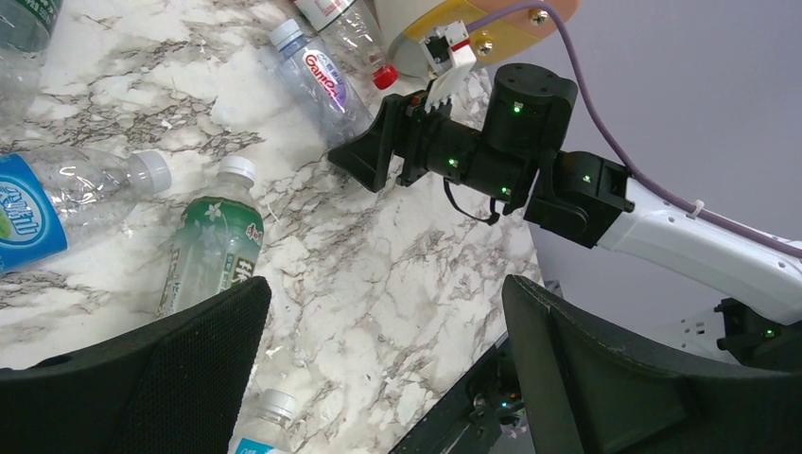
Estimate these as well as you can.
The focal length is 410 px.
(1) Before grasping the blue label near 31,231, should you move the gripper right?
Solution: no
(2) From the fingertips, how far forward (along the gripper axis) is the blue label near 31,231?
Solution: 6.8 cm
